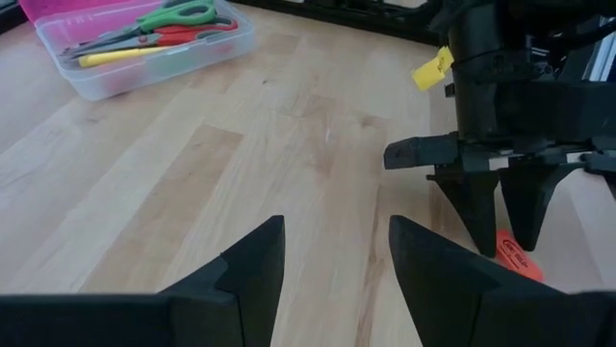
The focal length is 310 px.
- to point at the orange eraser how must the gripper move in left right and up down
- 15.1 centimetres to the right; 8.9 centimetres down
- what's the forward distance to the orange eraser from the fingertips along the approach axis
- About 11.5 centimetres
